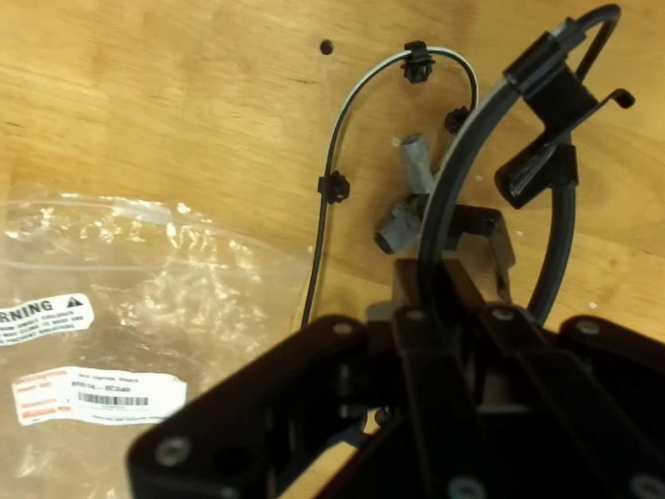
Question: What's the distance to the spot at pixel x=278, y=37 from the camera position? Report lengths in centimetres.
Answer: About 34 centimetres.

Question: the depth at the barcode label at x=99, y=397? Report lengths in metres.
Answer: About 0.38 metres.

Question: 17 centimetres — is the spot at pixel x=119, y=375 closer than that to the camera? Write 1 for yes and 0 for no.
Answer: 0

